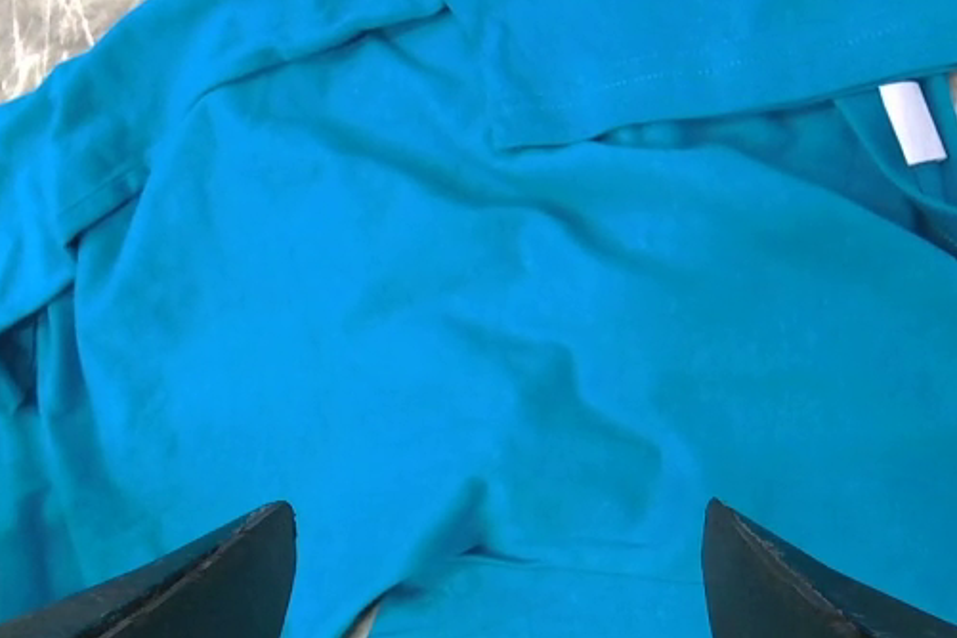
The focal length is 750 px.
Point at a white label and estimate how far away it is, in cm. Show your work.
Position in the image: (902, 98)
Edges: (896, 82), (927, 160)
Apparent size = sqrt((927 - 896)^2 + (160 - 82)^2) = 84 px
True size ≈ 2.7 cm
Depth = focal length * true size / apparent size = 750 * 2.7 / 84 = 24.1 cm
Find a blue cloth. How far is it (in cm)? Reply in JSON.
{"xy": [495, 270], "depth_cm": 29.1}
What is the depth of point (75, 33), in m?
0.37
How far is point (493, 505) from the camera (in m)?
0.30
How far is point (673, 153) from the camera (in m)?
0.26
